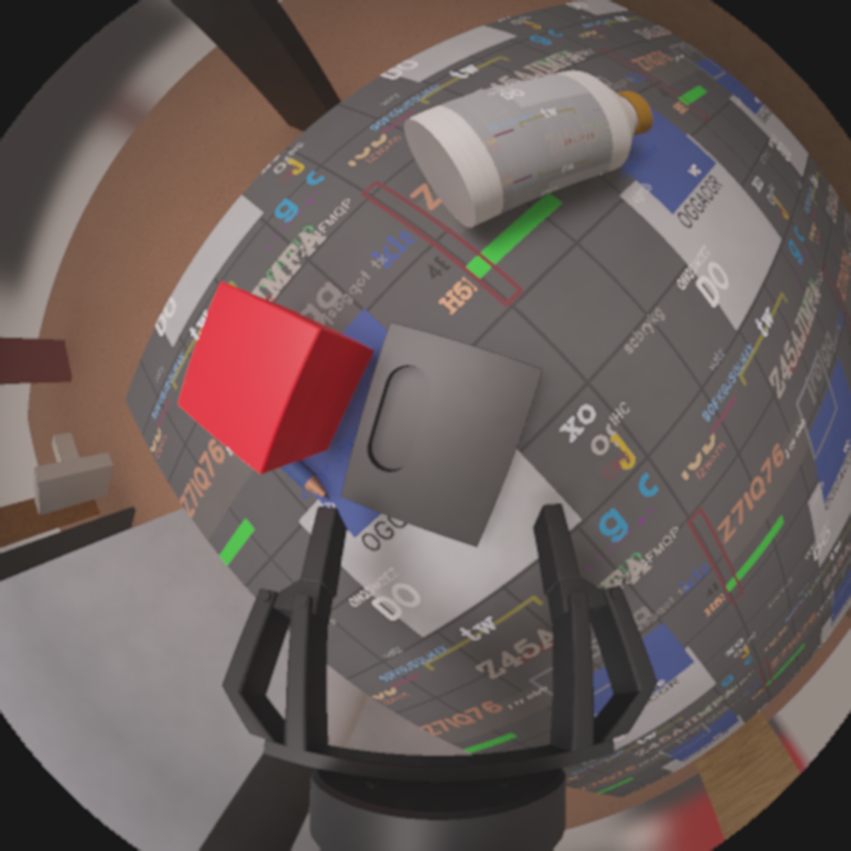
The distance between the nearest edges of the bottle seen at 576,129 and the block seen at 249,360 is 0.079 metres.
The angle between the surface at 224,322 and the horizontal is 0 degrees.
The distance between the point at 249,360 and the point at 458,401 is 0.093 metres.
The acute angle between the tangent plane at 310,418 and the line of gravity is 0 degrees.
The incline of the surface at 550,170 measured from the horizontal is 74 degrees.
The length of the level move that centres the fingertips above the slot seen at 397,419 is 0.047 metres.
